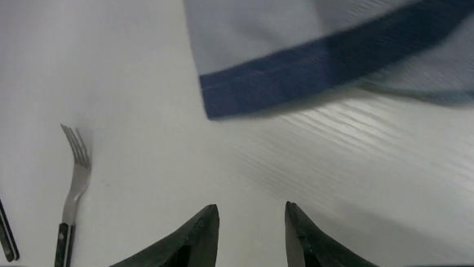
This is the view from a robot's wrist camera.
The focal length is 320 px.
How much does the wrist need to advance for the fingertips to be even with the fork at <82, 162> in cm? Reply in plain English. 12.7 centimeters along the approach axis.
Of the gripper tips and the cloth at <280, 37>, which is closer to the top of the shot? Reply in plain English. The cloth at <280, 37> is closer to the top edge than the gripper tips.
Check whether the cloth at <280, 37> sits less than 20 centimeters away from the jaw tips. Yes.
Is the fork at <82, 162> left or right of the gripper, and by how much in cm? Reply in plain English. That's 17.1 centimeters left.
